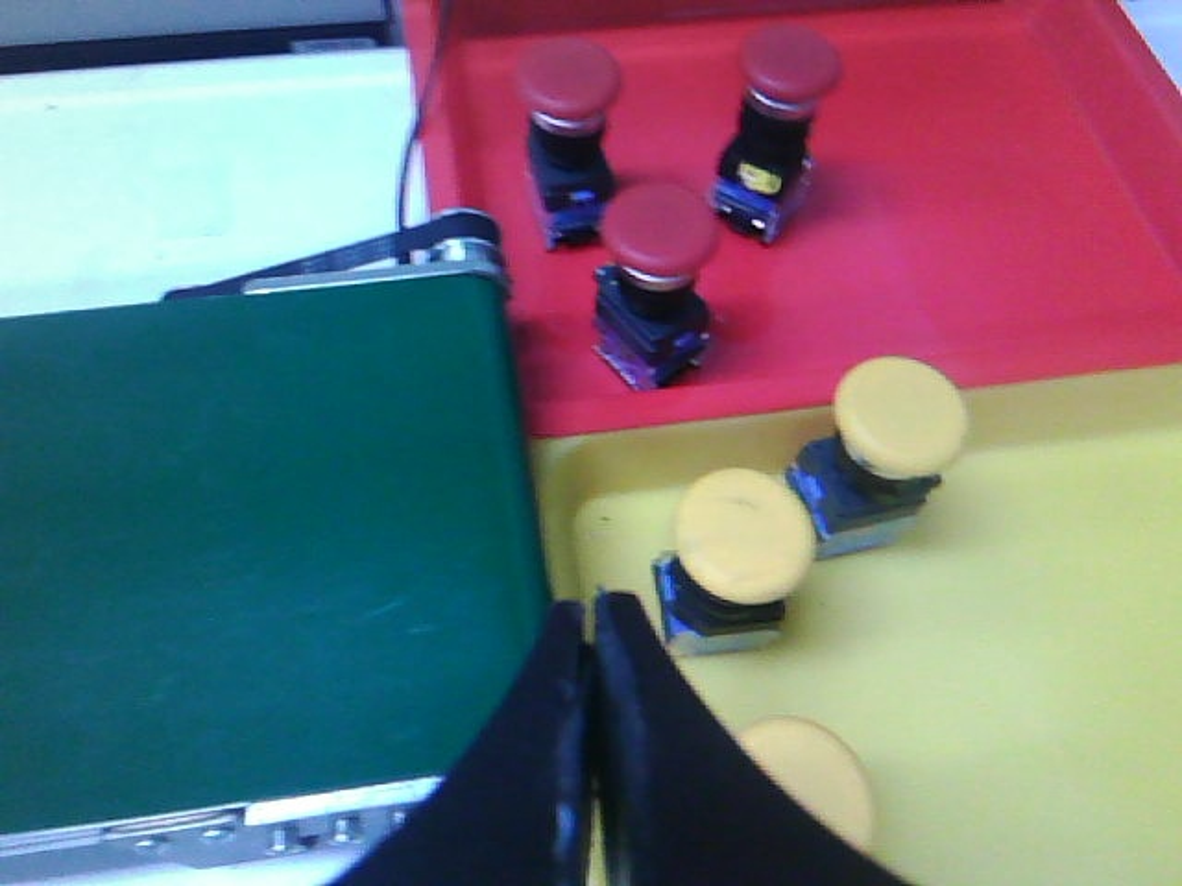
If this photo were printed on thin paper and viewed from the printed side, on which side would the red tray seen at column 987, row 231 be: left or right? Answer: Right
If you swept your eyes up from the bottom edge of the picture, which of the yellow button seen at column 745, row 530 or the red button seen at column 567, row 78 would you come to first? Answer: The yellow button
